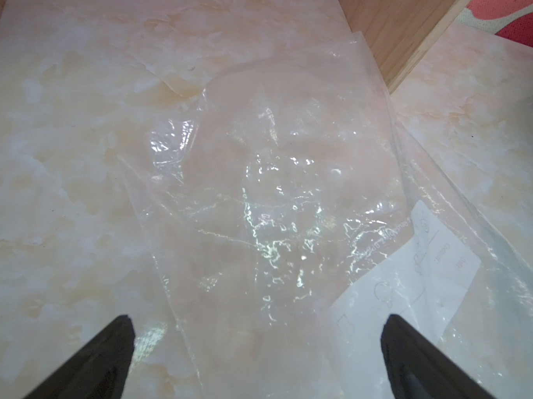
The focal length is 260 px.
Question: can u tell if the white label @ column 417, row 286 is left or right of gripper
Answer in a sentence.
Answer: Relative to the end effector, the white label falls on the right.

Question: Along the direction of approach, how far does the white label lie ahead of the tips? Answer in a sentence.
Answer: The gripper's remaining advance to be level with the white label is 88 mm.

